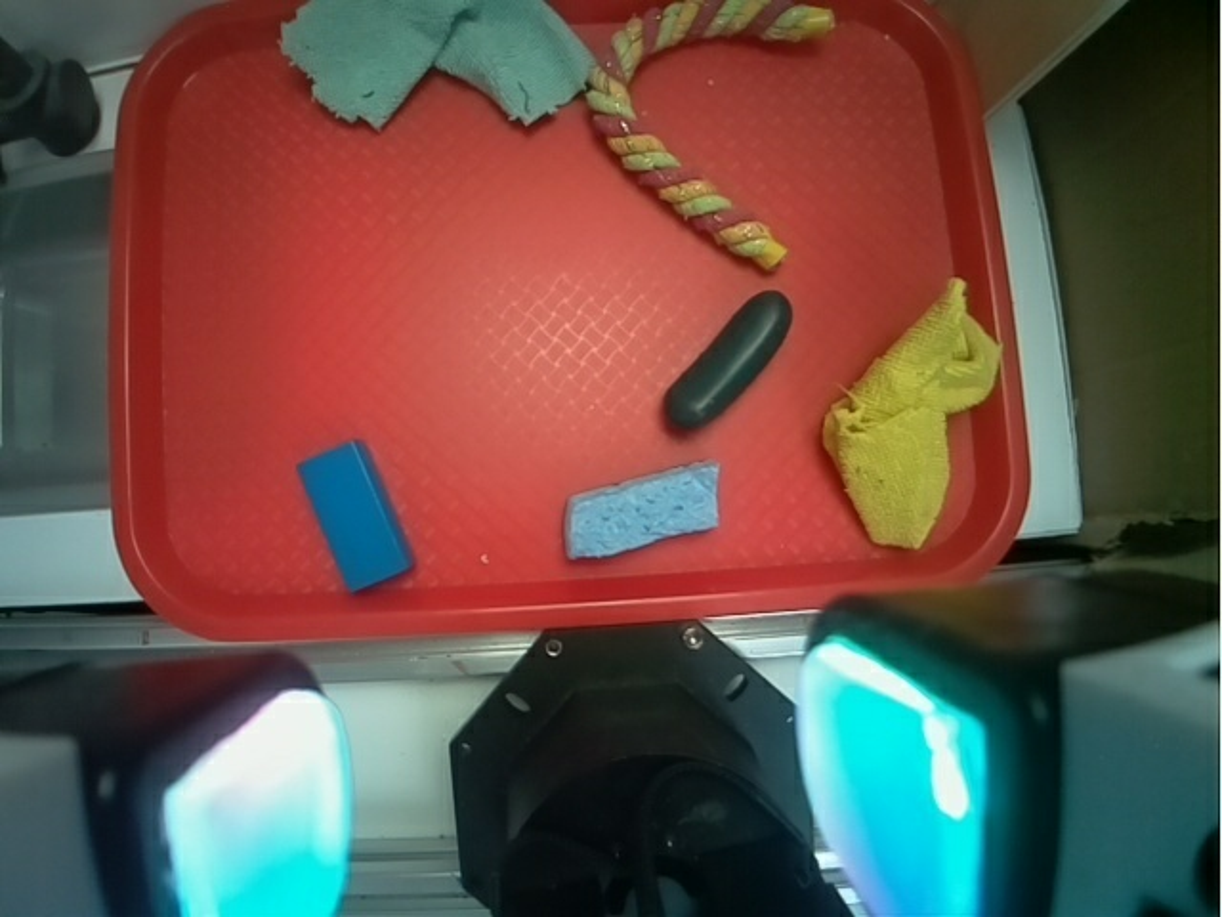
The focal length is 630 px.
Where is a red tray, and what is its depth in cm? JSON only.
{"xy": [476, 383], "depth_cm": 27.3}
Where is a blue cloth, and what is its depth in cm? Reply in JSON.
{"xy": [430, 48], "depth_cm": 27.3}
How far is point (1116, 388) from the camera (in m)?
0.270
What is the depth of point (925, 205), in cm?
28.7
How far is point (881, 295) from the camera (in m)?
0.284
